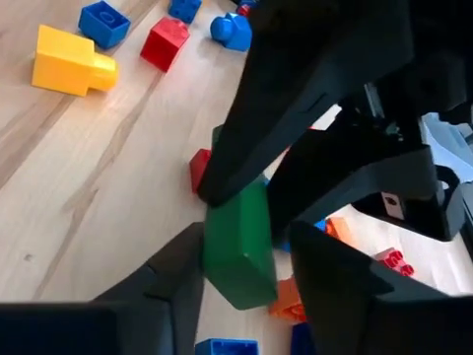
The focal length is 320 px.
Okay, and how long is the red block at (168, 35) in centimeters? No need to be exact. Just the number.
5
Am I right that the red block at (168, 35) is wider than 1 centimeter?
yes
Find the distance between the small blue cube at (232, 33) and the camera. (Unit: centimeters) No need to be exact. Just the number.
40
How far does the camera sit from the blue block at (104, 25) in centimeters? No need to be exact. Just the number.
27
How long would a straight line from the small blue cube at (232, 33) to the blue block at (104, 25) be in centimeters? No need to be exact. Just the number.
18
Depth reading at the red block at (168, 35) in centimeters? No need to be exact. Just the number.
30
